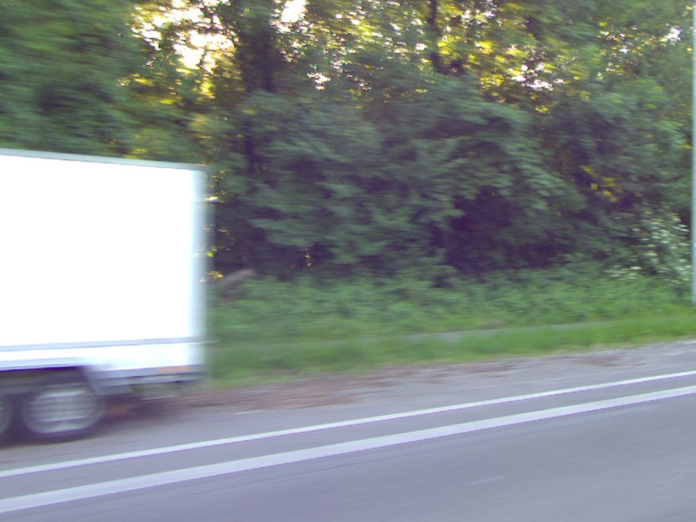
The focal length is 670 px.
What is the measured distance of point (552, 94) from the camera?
17861 mm

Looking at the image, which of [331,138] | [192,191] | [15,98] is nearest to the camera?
[192,191]

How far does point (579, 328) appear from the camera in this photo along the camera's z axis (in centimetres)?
1193

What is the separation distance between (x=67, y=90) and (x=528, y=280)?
39.9 ft

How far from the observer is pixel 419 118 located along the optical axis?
50.0ft

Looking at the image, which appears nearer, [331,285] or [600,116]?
[331,285]

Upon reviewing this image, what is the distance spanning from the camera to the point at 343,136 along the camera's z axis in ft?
48.1

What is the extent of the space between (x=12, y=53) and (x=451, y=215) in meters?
13.0

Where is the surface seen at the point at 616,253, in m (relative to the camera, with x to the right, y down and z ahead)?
(8.39, -0.23, 20.90)

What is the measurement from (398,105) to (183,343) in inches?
430

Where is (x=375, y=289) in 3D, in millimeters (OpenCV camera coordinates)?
(617, 612, 15347)

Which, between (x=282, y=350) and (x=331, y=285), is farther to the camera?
(x=331, y=285)

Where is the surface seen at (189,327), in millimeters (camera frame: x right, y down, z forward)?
(-1449, 583, 6107)

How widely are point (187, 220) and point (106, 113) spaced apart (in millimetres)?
8169

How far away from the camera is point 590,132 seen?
18.1 m

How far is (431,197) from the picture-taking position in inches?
633

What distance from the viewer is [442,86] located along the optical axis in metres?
15.8

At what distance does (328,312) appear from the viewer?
44.9 feet

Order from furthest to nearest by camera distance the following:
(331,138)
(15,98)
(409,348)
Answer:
(331,138), (15,98), (409,348)

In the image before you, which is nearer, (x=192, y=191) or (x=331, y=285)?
(x=192, y=191)

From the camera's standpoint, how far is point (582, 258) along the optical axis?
751 inches

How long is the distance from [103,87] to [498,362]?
9297 mm

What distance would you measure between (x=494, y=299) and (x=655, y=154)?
8.10 metres
